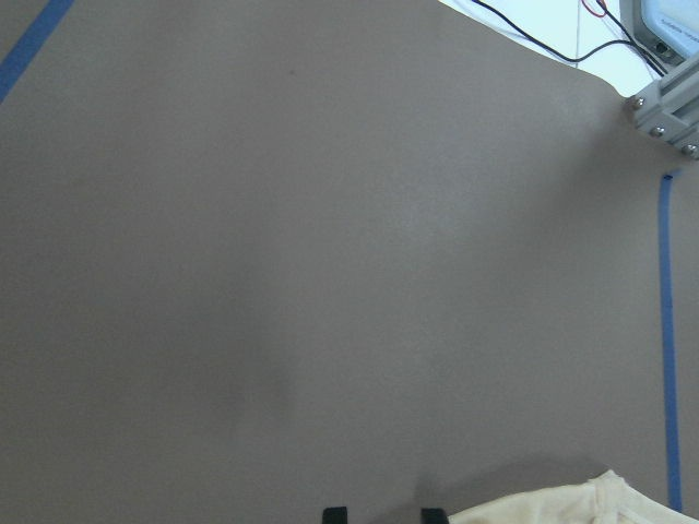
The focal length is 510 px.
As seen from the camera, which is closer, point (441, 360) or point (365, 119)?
point (441, 360)

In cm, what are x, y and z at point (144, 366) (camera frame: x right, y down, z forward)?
(-8.6, 4.2, 21.2)

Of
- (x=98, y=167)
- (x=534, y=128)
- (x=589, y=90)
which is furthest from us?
(x=589, y=90)

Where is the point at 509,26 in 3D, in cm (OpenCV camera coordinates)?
(17.4, -26.0, 55.2)

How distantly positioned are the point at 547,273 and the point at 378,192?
116mm

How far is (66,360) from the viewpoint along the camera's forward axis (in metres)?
0.202

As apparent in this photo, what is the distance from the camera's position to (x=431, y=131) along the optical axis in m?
0.316

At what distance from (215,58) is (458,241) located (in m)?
0.169

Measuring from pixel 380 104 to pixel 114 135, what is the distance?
15.1 cm

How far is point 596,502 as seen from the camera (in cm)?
25.7

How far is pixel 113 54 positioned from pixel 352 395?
0.209m

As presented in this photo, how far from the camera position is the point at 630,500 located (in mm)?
265

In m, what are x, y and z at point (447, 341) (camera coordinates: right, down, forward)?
(0.051, 0.040, 0.266)

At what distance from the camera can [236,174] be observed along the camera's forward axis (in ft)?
0.847

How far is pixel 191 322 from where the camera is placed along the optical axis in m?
0.225

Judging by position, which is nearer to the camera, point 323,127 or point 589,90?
point 323,127

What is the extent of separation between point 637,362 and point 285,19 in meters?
0.297

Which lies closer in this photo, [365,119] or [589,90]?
[365,119]

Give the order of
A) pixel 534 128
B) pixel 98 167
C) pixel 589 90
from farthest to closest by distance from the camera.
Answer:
pixel 589 90
pixel 534 128
pixel 98 167

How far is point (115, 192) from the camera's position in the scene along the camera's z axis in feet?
0.764

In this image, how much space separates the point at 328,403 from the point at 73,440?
103 mm

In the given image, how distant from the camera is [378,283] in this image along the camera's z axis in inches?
10.41

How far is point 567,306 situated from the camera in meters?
0.304
